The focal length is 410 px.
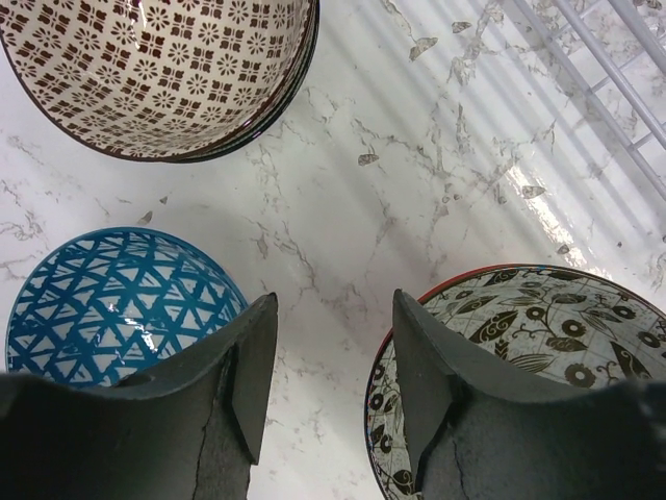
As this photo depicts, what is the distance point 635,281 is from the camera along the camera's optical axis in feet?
0.668

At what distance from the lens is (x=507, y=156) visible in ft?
0.672

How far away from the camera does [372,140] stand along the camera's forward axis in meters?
0.211

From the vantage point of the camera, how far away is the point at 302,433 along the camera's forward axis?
22.7cm

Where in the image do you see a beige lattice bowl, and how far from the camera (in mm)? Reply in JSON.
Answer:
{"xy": [156, 72], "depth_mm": 188}

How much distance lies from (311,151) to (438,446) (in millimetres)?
166

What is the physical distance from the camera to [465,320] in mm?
175

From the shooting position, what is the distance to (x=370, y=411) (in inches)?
6.14

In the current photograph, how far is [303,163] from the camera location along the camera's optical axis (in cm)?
21.5

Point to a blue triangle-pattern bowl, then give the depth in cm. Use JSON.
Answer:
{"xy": [104, 297], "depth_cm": 20.7}

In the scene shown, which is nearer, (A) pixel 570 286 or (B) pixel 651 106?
(A) pixel 570 286

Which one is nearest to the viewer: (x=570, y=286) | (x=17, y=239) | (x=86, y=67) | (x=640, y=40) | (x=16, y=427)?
(x=16, y=427)

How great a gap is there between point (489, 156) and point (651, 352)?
11.0 cm

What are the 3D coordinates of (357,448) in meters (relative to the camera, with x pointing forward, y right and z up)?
(0.225, 0.010, -0.109)

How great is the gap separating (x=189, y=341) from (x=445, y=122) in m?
0.177

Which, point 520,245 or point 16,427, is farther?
point 520,245

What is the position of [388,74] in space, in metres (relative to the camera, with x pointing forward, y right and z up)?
(0.207, 0.025, 0.090)

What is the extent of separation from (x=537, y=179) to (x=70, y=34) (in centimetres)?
21.9

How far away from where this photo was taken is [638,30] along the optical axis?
7.65 inches
